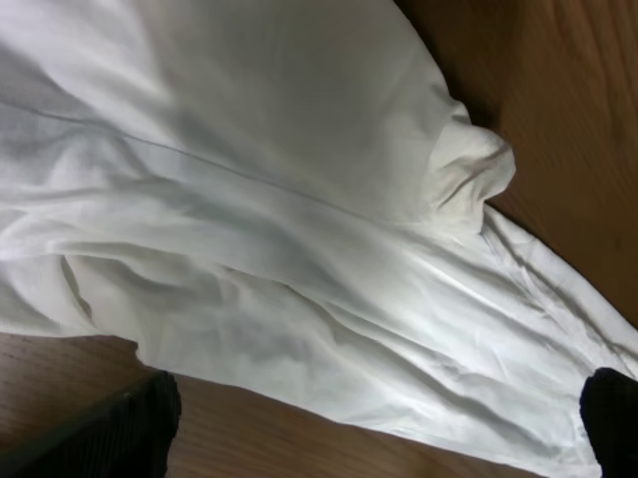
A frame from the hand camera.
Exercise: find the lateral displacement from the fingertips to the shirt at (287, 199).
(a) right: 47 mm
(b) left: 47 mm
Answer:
(b) left: 47 mm
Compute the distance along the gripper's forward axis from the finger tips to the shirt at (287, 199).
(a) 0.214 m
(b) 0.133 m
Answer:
(b) 0.133 m
